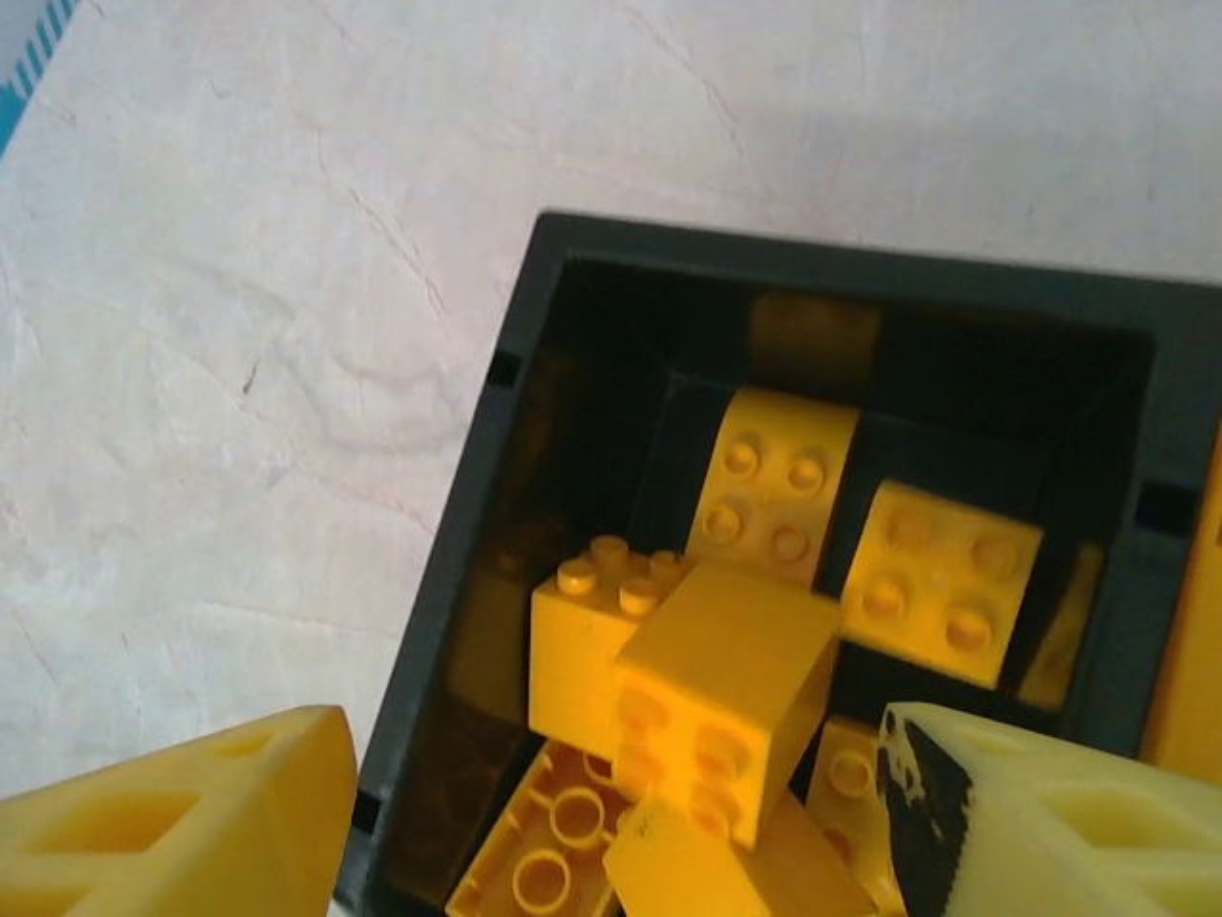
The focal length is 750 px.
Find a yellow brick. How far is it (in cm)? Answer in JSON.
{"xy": [722, 677], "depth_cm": 13.9}
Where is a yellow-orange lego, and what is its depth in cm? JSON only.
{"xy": [940, 572], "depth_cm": 15.0}
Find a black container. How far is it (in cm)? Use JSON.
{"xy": [1051, 400], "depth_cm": 14.9}
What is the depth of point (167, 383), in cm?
29.8
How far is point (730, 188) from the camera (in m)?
0.23
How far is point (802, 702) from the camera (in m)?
0.14
